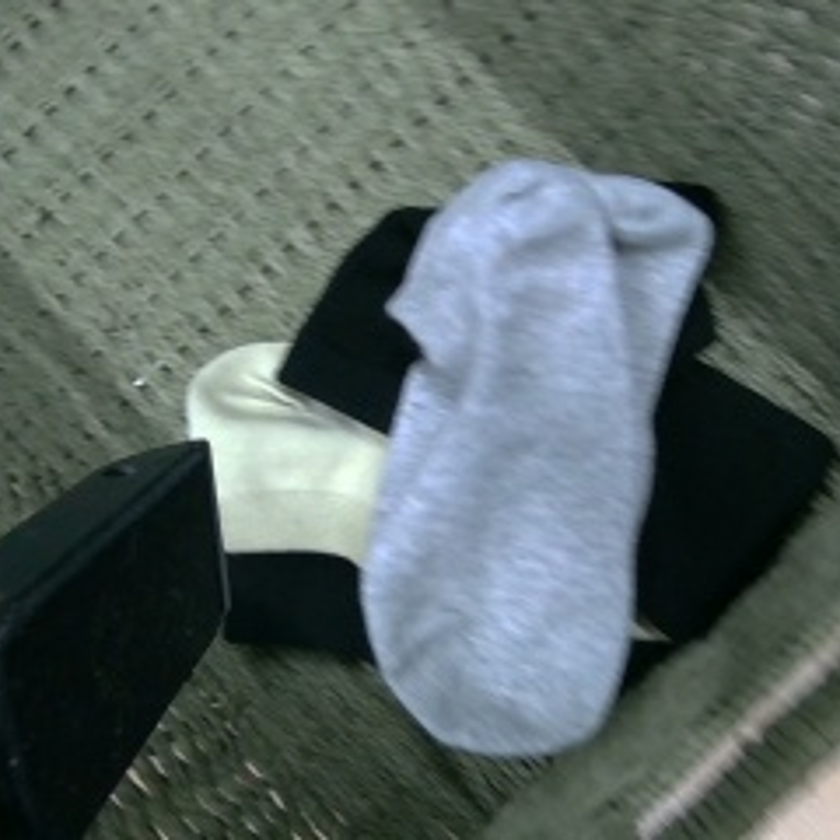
Before I do anything, I need to know how wide the grey sock is. (Unit: metres) A rough figure will do. Answer in JSON.
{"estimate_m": 0.07}
The grey sock, length end to end, in metres? A rough figure will do. Answer in JSON.
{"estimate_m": 0.15}
how far between the grey sock @ (558, 260) and the woven basket @ (89, 176)
(Unit: metres) A rough figure will do. Answer in JSON.
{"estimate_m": 0.18}
whats closer to the camera the woven basket @ (89, 176) or the grey sock
Answer in JSON.
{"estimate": "grey sock"}
